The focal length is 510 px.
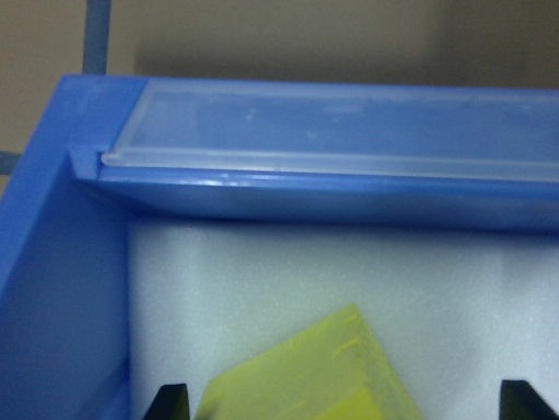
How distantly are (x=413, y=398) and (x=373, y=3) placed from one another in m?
0.152

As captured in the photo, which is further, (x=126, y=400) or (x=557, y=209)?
(x=126, y=400)

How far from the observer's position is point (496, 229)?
172mm

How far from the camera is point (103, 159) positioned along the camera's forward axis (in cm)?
14.4

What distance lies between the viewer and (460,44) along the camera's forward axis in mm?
196

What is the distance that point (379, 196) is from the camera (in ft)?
0.468

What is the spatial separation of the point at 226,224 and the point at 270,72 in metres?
0.067

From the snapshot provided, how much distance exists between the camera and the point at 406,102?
15.3 centimetres

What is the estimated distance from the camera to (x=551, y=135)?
0.144 m

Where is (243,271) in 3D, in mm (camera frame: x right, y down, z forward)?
(-13, 22, 186)

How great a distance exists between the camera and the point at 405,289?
18.2 cm

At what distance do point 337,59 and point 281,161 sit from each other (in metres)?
0.079

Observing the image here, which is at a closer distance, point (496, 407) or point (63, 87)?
point (63, 87)

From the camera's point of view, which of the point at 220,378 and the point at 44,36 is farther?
the point at 44,36

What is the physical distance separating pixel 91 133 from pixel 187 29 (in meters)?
0.079

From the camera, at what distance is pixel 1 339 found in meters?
0.121

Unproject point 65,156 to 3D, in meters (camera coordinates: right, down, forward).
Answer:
(-0.059, -0.015, 0.143)
